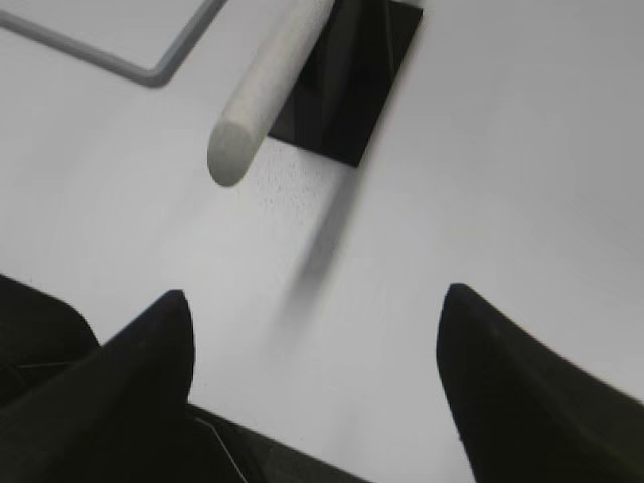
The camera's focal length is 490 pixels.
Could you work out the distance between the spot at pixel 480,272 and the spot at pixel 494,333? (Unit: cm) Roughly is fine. roughly 24 cm
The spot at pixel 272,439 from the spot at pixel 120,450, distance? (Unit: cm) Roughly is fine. ~22 cm
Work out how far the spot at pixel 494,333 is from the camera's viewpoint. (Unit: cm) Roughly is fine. Its depth is about 9 cm.
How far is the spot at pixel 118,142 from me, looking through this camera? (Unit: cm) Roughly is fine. Approximately 35 cm.
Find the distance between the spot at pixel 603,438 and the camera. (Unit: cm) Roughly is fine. The spot at pixel 603,438 sits about 6 cm away.
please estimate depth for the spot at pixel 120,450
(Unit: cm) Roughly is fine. The depth is 8 cm.
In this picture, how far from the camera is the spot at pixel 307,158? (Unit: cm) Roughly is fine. 35 cm, roughly.
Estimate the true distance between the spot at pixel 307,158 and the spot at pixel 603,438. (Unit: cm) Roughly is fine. Roughly 30 cm.
